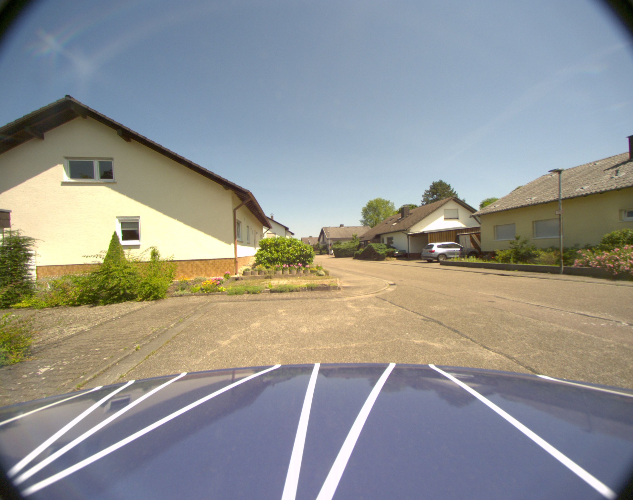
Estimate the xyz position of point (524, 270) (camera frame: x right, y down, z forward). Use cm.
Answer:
(1077, 92, 1156)

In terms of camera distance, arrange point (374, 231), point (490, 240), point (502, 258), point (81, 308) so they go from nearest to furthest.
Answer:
point (81, 308)
point (502, 258)
point (490, 240)
point (374, 231)

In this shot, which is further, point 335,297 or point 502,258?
point 502,258

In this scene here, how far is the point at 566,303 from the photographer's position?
20.8 feet

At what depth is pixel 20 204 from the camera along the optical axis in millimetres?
9464

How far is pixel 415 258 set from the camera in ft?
82.2

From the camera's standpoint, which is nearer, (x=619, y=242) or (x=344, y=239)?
(x=619, y=242)

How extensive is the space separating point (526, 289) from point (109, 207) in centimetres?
1754

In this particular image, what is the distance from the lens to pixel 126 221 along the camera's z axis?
1007 cm

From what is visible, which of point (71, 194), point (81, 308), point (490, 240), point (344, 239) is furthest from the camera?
point (344, 239)

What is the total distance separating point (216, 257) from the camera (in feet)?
34.6

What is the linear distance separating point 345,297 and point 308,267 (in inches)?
190

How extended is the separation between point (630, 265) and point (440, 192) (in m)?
48.1

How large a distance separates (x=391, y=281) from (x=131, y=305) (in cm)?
1079

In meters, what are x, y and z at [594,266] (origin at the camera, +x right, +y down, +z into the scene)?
(11.78, 0.60, 9.47)

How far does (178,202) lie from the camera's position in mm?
10310

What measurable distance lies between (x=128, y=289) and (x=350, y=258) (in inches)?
1182

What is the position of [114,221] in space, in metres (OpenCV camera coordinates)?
(-9.11, -1.40, 9.99)

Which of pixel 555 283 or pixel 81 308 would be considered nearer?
pixel 81 308

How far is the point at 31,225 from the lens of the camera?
9530mm

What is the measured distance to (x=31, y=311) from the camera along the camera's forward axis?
6.69 m

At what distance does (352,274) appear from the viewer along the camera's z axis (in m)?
15.4

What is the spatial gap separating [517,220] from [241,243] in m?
19.2
